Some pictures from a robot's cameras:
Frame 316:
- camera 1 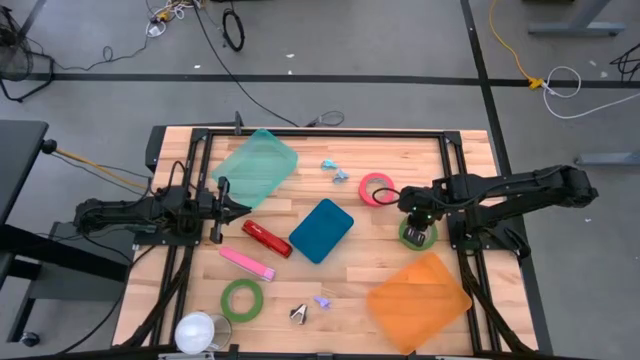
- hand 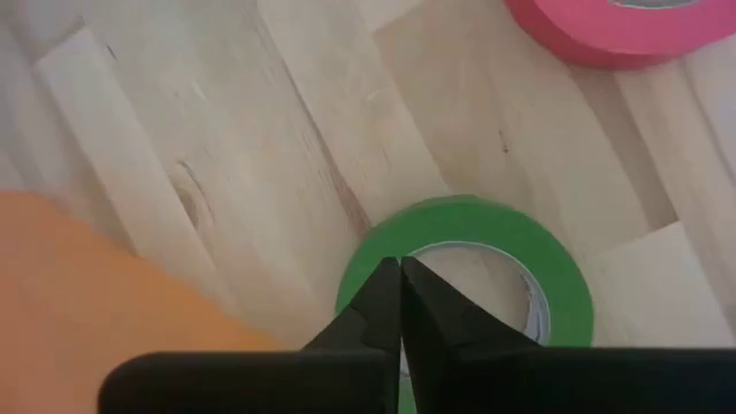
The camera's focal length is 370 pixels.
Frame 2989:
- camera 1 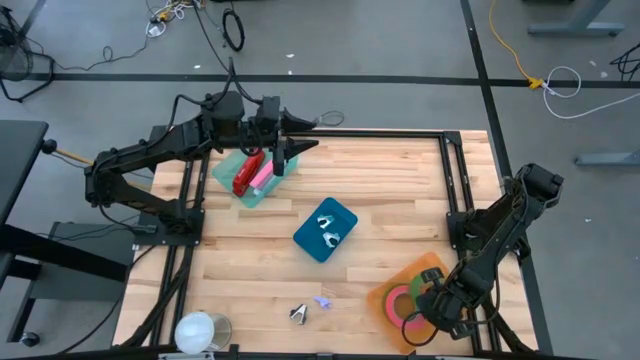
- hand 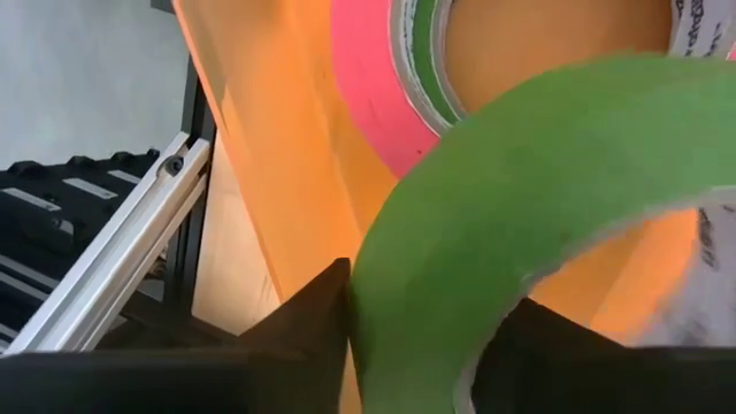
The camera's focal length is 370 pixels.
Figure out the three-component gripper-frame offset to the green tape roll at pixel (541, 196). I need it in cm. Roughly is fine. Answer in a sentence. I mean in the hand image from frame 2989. Using the gripper's own axes, the move from the fingertips to the green tape roll at pixel (541, 196) is 2 cm right, 4 cm up and 4 cm back.
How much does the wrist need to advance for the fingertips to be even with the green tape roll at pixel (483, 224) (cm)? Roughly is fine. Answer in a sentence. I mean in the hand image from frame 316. The approach-axis offset between the TCP and the green tape roll at pixel (483, 224) is 6 cm.
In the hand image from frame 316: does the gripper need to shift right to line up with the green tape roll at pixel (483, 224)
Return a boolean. True
